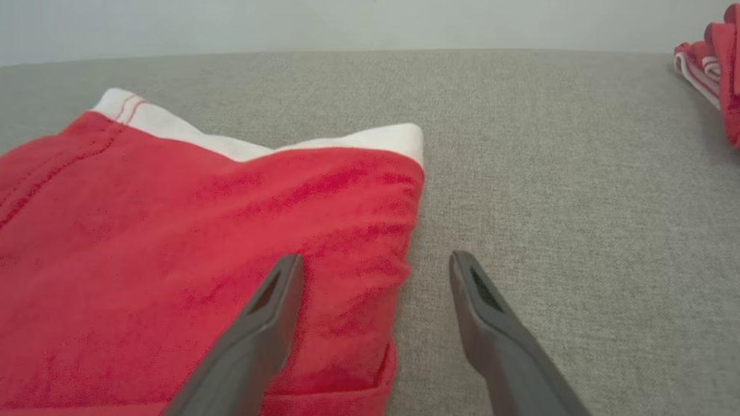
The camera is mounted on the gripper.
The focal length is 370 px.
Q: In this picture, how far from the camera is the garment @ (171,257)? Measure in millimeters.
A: Looks like 128 millimeters.
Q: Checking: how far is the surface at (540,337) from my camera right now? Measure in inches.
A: About 5.0 inches.
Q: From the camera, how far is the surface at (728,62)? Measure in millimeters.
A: Roughly 199 millimeters.
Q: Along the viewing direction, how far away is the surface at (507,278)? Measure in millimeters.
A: 147 millimeters or so.
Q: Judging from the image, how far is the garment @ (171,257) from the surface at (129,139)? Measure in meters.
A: I'd say 0.066 meters.
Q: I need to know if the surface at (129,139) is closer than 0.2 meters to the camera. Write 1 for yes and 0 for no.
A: 1
